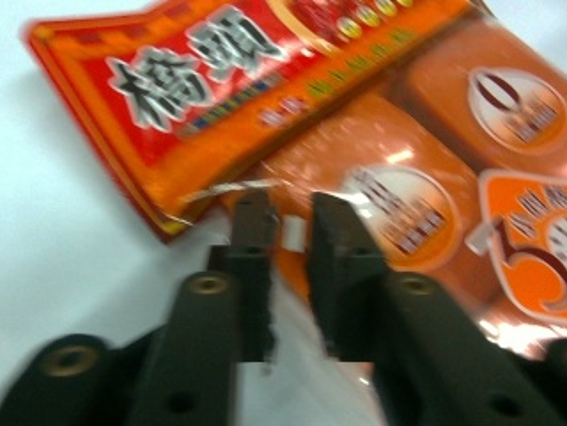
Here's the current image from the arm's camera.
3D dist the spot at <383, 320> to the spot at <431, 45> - 14.0 centimeters
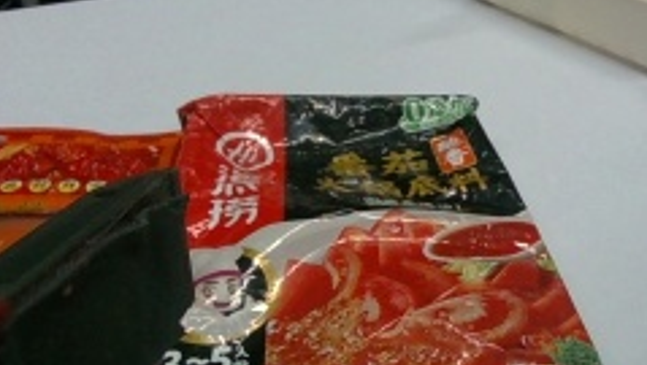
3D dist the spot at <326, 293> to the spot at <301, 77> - 22.7 centimeters
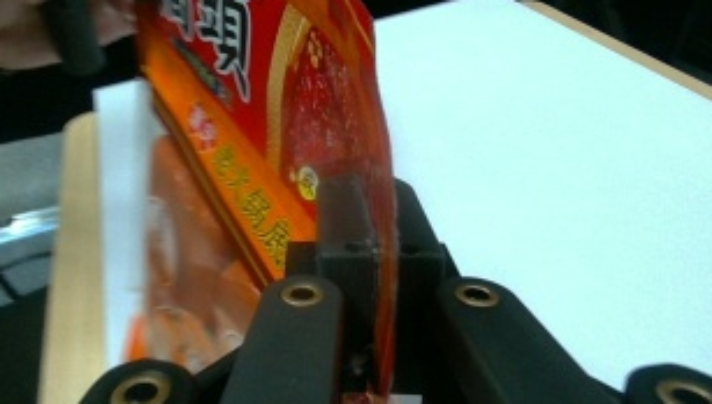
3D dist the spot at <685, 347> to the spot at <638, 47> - 143.3 centimeters
